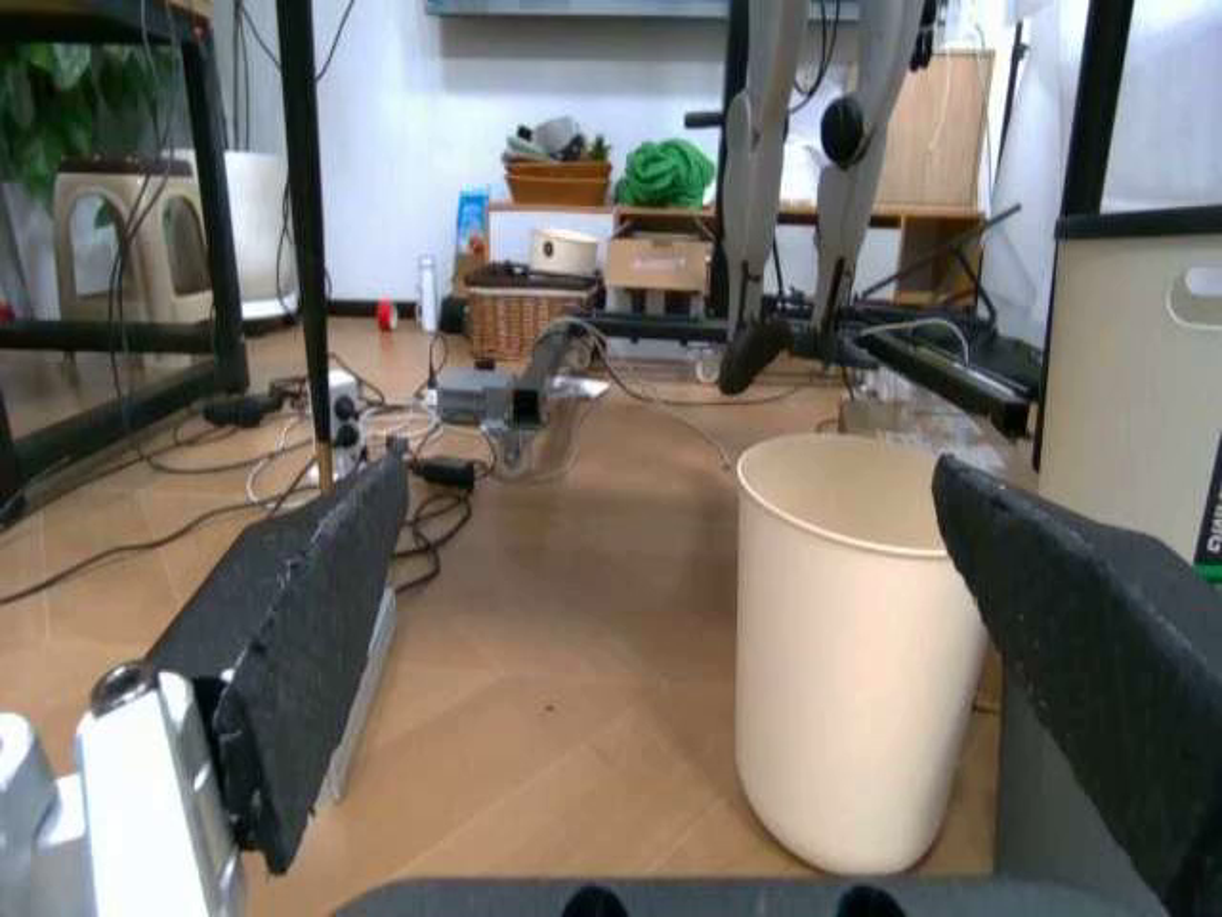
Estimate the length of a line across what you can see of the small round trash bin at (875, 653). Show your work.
True size ≈ 18.9 cm
Endpoints: (738, 652), (982, 654)
Apparent size = √((982 − 738)² + (654 − 652)²) = 244 px
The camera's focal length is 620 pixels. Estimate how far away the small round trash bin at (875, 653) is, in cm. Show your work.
Distance = focal length × true size / apparent size = 620 × 18.9 / 244 = 48.0 cm
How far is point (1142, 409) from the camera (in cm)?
35.8
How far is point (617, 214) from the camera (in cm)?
224.5
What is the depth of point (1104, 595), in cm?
7.9
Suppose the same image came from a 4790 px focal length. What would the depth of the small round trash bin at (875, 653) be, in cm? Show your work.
Distance = focal length × true size / apparent size = 4790 × 18.9 / 244 = 371.0 cm
